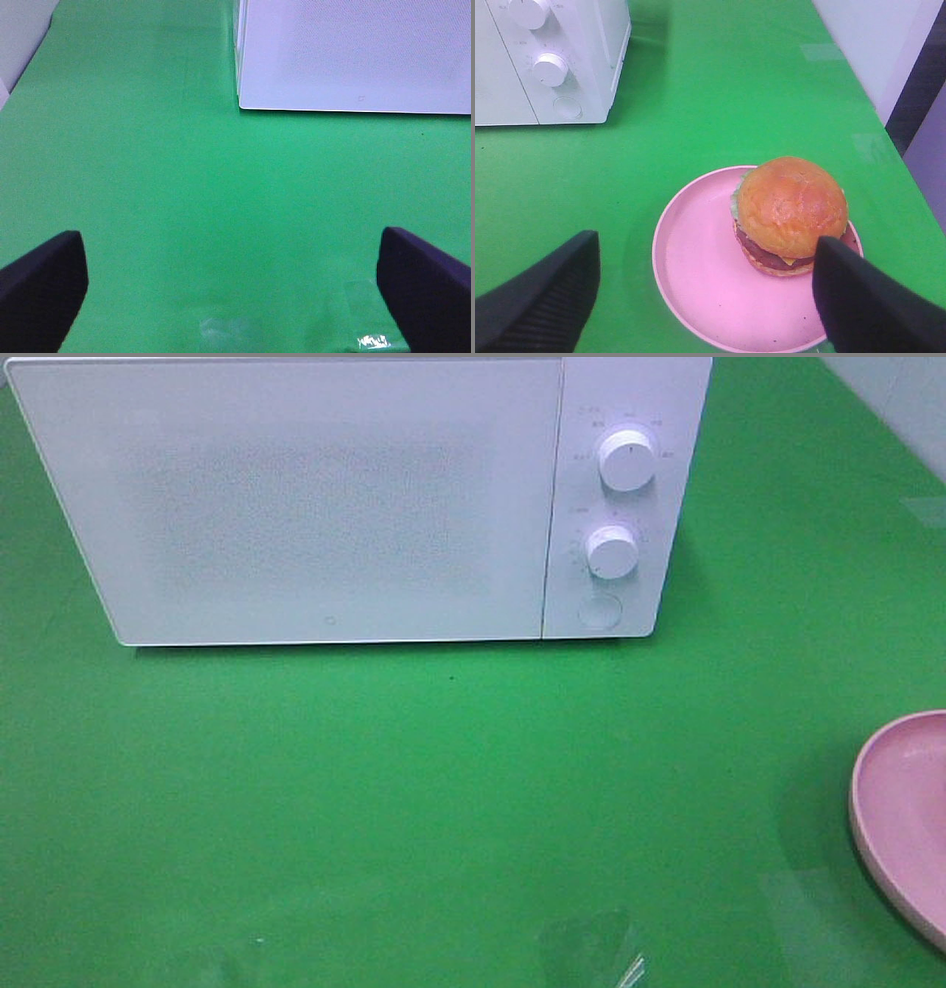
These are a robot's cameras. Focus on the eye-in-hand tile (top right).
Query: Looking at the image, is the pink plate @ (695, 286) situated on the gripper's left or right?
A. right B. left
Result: B. left
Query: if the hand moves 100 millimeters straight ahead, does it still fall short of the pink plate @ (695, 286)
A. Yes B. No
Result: A. Yes
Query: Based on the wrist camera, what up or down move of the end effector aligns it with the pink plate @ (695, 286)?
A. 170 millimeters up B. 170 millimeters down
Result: B. 170 millimeters down
